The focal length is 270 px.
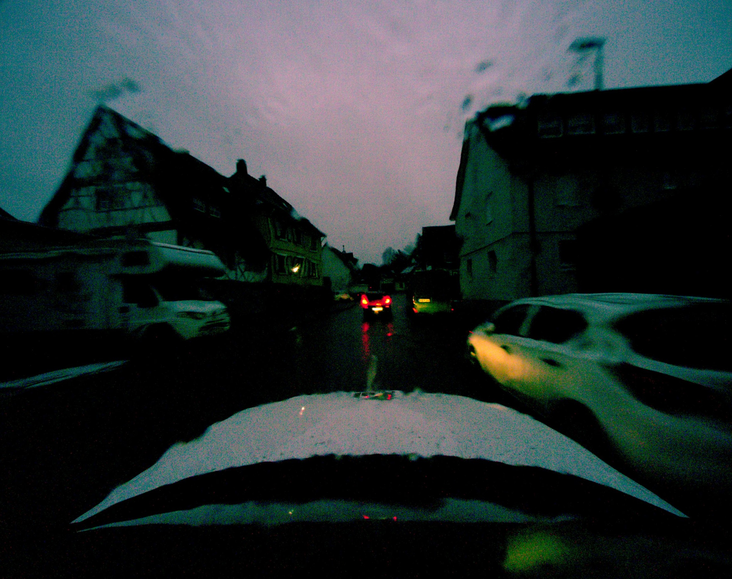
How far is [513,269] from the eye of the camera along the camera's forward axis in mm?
10990

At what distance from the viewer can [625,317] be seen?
6.95 ft

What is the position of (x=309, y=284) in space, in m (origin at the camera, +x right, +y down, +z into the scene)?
(-6.05, -0.34, 27.04)

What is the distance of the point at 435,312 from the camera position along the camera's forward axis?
12.8 m

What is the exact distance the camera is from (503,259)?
11.9 m

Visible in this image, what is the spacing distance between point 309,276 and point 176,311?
66.6ft

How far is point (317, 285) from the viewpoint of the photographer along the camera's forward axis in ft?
94.6

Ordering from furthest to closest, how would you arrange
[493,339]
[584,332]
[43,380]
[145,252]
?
[145,252] → [43,380] → [493,339] → [584,332]

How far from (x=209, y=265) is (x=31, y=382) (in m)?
4.37

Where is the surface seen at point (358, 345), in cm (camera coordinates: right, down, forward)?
(-34, 159, 763)

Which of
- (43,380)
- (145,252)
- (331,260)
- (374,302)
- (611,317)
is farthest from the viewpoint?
(331,260)

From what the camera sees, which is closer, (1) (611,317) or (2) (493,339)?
(1) (611,317)

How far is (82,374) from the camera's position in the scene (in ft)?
16.8

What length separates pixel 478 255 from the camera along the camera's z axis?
14.9m

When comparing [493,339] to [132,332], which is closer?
[493,339]

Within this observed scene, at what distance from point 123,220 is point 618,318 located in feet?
60.5

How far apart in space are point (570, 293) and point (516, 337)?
0.74m

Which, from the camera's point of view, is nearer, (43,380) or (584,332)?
(584,332)

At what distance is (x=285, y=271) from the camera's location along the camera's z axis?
22761 millimetres

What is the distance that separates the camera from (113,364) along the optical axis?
5.88 meters

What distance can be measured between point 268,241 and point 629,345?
68.9ft

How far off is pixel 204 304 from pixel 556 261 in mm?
12469

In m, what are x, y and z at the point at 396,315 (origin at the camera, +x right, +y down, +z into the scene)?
(1.42, 1.51, 15.15)
